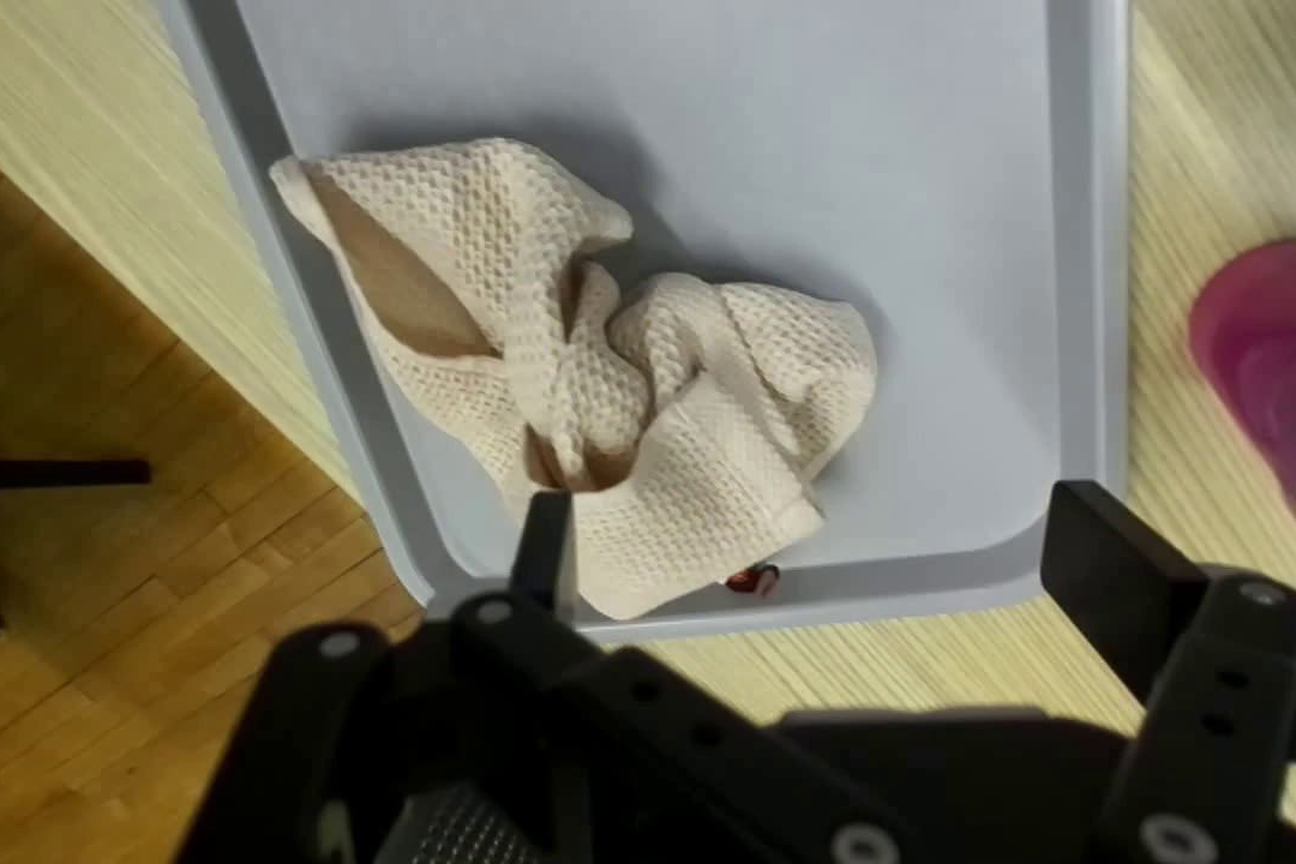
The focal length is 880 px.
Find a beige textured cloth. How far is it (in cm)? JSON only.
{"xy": [672, 403], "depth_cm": 29.2}
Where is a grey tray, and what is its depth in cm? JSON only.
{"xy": [859, 151], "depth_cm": 30.3}
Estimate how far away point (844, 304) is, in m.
0.322
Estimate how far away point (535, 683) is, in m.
0.098
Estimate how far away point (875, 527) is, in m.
0.369
